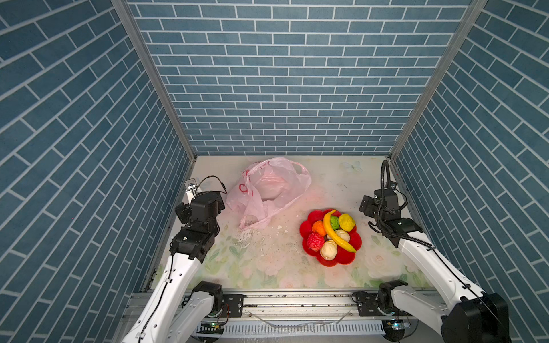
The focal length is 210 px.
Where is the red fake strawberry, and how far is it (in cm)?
(315, 240), 83.3 cm
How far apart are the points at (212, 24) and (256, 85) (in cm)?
26.7
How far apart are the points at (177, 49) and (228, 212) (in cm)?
71.1
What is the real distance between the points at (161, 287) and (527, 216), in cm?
94.3
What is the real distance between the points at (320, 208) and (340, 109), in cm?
49.4
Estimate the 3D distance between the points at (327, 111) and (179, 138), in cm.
79.0
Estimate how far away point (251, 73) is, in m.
0.90
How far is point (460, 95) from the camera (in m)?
0.81
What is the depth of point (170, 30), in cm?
78.0
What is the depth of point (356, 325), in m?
0.72
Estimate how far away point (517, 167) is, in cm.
60.1
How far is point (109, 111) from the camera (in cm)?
67.5
